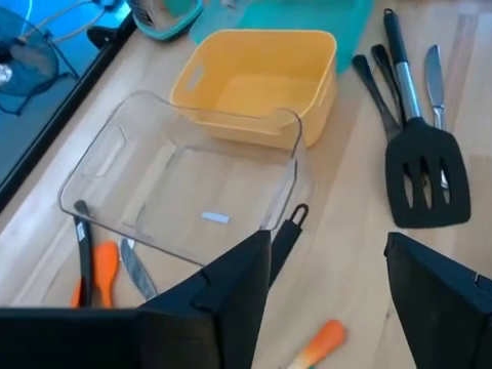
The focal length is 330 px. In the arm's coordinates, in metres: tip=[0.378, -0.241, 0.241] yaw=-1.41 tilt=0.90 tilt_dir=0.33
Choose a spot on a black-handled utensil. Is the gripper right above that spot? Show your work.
Black-handled utensil: pixel (285, 236)
Where the gripper would land: (362, 334)
Offset right in the image ≈ -0.055 m
Offset up in the image ≈ 0.072 m
Image right, in the arm's axes = (cos(yaw), sin(yaw)) = (cos(-1.41), sin(-1.41)) = (0.160, -0.987)
Image up, in the arm's axes = (-sin(yaw), cos(yaw)) = (0.987, 0.160)
Move = offset right × image right + offset up × image up = -0.055 × (0.160, -0.987) + 0.072 × (0.987, 0.160) = (0.062, 0.066) m
New position = tip + move = (0.378, -0.241) + (0.062, 0.066) = (0.440, -0.175) m
Length of the move = √(0.062² + 0.066²) = 0.091 m
Lined up (within 0.02 m)? 0.091 ≥ 0.02, so no
